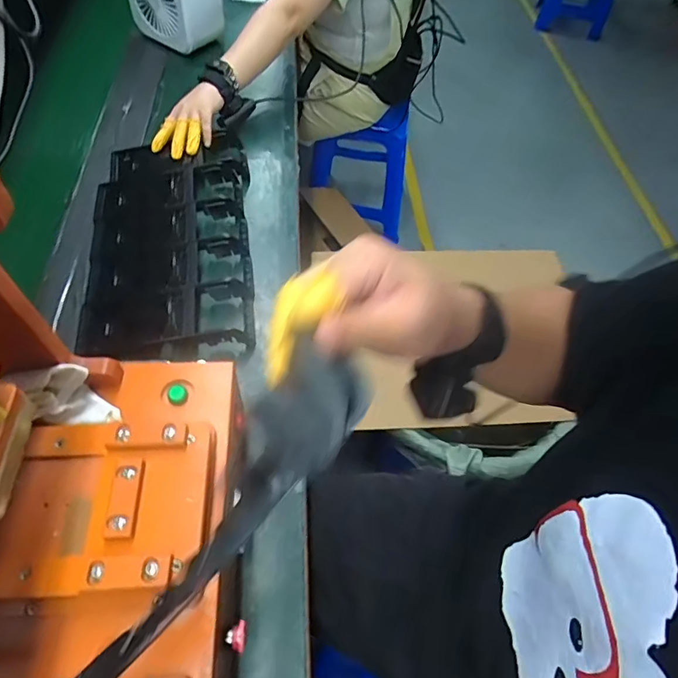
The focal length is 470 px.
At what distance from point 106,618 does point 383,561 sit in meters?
0.275

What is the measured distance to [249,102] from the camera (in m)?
0.863

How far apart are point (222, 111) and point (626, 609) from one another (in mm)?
873

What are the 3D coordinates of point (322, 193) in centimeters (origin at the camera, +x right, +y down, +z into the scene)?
(-5.2, -47.5, 153.2)

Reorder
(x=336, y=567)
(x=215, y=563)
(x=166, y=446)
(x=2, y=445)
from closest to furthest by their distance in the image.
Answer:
(x=2, y=445), (x=166, y=446), (x=215, y=563), (x=336, y=567)

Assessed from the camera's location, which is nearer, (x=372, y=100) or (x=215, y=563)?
(x=215, y=563)

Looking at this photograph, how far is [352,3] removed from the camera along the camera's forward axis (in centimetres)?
115.8

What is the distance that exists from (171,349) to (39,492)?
251 mm

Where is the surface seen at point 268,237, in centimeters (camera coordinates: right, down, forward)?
(-11.5, -16.7, 76.9)

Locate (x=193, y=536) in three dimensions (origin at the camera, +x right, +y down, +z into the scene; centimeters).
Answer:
(-10.6, 14.4, 34.3)

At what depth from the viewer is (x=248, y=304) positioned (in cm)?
63.5

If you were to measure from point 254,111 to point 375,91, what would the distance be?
2.180 ft

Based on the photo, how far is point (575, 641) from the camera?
0.312m

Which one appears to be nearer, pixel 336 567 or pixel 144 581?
pixel 144 581

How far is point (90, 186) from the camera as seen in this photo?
74.6cm

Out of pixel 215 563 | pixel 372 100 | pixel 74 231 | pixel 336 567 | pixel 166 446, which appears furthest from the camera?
pixel 372 100

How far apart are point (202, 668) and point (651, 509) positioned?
307 millimetres

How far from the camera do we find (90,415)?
40.3 cm

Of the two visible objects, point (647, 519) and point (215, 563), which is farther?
point (215, 563)

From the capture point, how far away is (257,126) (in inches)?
34.31

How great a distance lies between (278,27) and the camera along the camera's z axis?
953mm

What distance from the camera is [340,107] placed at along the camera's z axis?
4.706 ft

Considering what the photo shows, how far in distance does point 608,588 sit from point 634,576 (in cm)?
2.5
